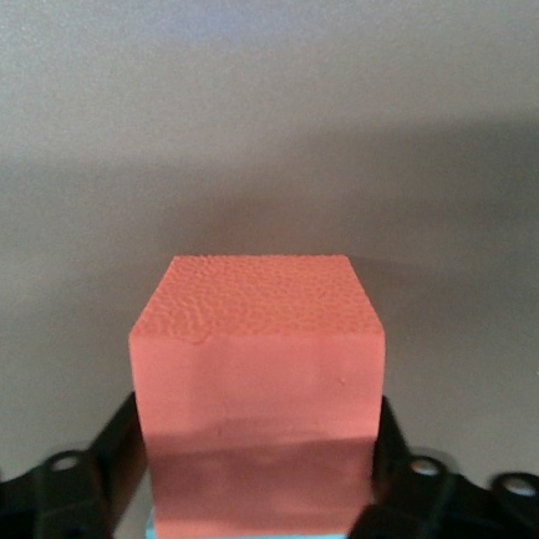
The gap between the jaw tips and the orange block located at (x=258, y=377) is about 6.0 cm.
